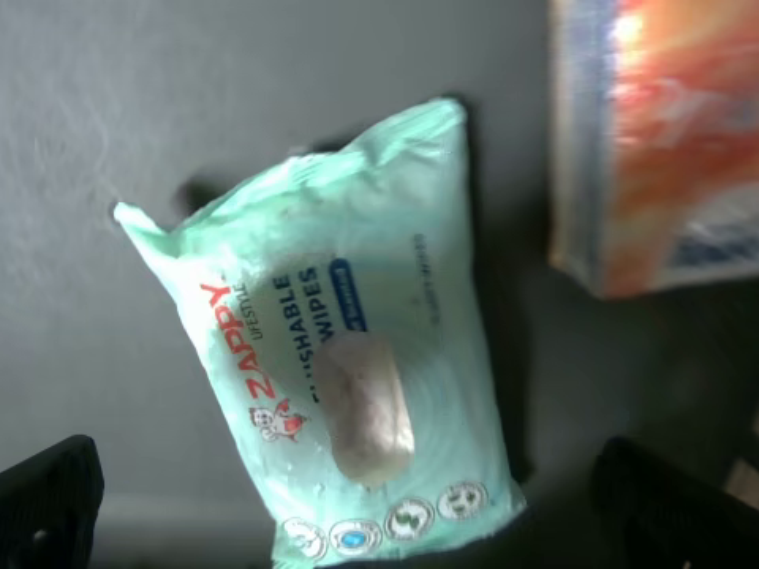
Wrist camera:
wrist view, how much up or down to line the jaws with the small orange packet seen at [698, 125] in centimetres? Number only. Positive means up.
5.6

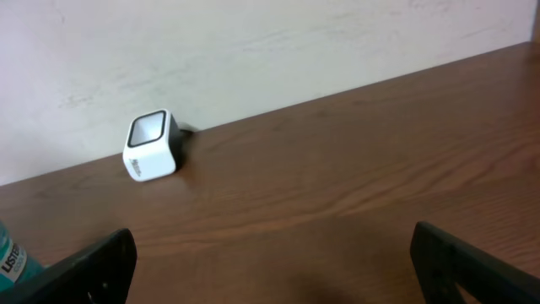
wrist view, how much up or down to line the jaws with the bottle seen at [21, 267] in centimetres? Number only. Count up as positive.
-15.2

